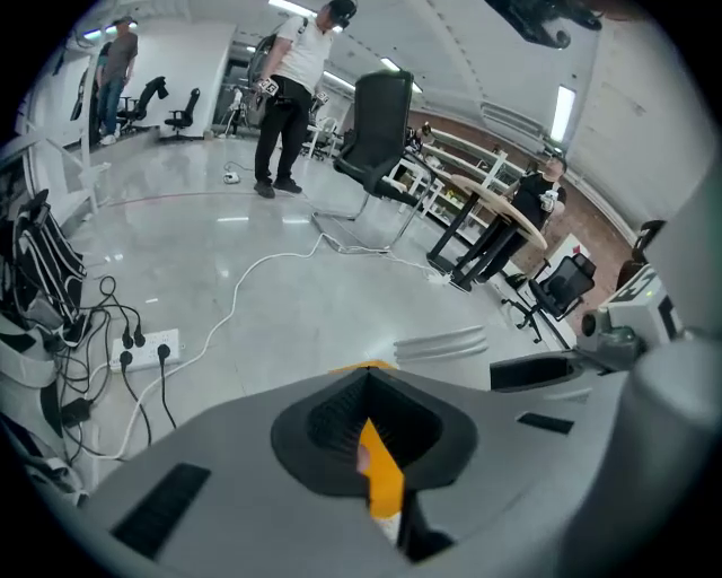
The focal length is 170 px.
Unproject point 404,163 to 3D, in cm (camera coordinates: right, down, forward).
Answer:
(65.0, -194.4, 230.9)

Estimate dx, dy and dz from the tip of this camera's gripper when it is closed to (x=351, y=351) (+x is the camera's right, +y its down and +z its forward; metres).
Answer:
(-0.049, 0.173, 0.452)

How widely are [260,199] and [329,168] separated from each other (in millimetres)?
2988

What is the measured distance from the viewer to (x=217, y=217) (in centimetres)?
74.3

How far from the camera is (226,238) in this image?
2.193 feet

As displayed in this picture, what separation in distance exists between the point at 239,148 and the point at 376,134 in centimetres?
324.8

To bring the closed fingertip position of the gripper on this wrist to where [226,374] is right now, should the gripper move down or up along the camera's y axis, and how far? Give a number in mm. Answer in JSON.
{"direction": "down", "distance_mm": 178}

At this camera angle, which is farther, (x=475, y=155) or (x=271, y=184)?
(x=475, y=155)

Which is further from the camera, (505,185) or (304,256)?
(505,185)

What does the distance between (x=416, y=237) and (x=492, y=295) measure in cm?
115.9

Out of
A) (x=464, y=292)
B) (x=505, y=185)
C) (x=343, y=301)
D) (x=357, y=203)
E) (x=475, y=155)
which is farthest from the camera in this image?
(x=475, y=155)

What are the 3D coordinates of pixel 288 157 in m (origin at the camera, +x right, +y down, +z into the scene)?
(-0.618, -1.060, 1.138)

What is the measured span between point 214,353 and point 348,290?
0.560 m

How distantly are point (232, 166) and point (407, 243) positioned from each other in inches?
83.89

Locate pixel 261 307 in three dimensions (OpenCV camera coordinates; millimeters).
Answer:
(-349, 74, 528)

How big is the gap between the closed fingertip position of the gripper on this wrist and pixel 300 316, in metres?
0.522

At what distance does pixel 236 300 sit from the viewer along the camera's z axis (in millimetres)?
501

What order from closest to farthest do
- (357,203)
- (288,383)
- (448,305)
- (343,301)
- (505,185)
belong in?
(288,383), (343,301), (448,305), (357,203), (505,185)

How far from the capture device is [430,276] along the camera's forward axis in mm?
1224

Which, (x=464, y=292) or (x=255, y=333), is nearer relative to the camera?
(x=255, y=333)

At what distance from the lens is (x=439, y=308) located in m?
1.001

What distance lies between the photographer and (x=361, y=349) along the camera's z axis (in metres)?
0.584

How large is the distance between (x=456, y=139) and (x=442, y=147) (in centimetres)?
63.8

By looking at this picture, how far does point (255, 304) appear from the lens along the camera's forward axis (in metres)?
0.527

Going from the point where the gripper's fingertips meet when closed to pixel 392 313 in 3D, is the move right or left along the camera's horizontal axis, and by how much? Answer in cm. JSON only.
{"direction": "right", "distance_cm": 12.8}

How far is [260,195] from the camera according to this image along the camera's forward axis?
111.3cm

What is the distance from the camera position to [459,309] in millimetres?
1107
